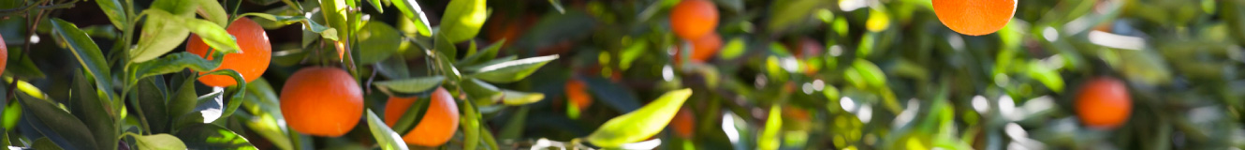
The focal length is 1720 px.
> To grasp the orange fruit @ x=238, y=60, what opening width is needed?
I'd put it at 0.2 ft.
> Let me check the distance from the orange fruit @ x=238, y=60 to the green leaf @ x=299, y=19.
Just about 0.3 ft.
